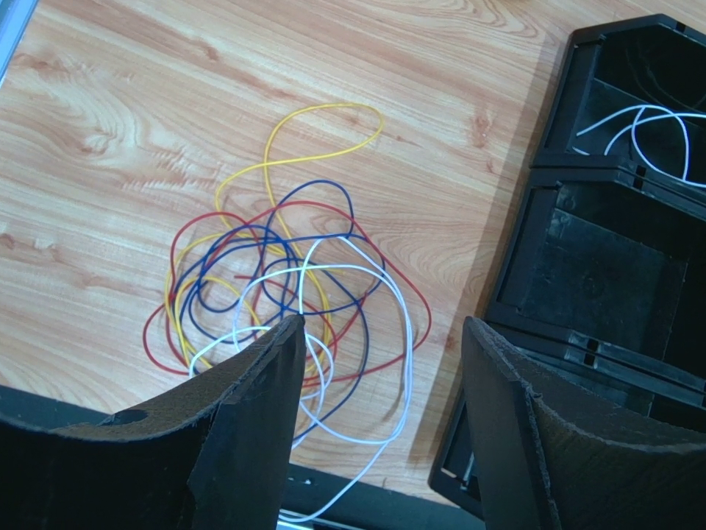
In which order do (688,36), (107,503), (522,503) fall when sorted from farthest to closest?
1. (688,36)
2. (522,503)
3. (107,503)

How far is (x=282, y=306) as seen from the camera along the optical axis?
317 millimetres

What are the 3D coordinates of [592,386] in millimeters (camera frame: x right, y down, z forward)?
(189, 96, 363)

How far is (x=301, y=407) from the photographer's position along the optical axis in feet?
1.114

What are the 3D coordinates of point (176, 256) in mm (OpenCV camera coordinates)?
(-121, -6, 335)

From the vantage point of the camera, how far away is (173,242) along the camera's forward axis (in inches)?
13.03

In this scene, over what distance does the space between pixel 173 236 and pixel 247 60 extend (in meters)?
0.138

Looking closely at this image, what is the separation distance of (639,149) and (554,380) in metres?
0.368

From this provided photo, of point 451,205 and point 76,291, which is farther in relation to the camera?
point 451,205

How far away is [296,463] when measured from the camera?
1.102ft

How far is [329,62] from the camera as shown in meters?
0.362

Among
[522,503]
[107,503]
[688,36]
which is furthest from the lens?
[688,36]

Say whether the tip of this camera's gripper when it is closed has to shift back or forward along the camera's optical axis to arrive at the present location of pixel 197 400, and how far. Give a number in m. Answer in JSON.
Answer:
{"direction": "back", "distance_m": 0.065}

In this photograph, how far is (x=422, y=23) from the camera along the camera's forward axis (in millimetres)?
375

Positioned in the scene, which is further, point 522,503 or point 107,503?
point 522,503

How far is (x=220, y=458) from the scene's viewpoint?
7.5 centimetres

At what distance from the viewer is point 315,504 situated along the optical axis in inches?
13.22

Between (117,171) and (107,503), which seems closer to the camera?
(107,503)

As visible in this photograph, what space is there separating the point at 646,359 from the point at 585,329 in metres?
0.079

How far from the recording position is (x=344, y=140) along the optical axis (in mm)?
359

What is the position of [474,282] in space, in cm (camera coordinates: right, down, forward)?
(9.5, 1.3, 36.5)

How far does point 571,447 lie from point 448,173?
326mm

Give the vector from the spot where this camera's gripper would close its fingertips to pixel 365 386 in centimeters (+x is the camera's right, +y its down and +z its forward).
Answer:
(0.0, 6.8, 19.8)

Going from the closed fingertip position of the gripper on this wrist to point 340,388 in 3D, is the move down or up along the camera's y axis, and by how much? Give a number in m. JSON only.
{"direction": "down", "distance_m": 0.068}

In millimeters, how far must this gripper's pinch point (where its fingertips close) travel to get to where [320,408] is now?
212

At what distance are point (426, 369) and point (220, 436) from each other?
294 mm

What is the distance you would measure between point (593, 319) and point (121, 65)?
1.308ft
